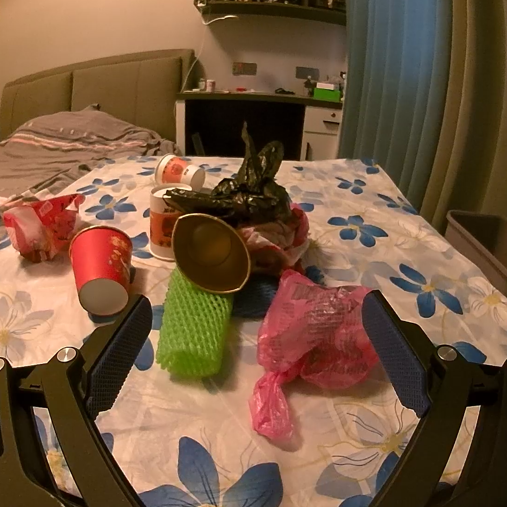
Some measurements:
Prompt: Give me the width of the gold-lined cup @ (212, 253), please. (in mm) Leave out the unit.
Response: 82

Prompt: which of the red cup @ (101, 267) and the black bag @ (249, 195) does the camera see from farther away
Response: black bag

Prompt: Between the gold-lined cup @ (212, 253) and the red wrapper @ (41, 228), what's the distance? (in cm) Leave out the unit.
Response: 24.4

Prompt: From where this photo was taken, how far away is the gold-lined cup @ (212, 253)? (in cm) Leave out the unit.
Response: 26.5

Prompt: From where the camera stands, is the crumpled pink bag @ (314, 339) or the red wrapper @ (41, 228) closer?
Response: crumpled pink bag

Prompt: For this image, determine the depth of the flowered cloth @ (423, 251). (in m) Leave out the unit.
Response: 0.393

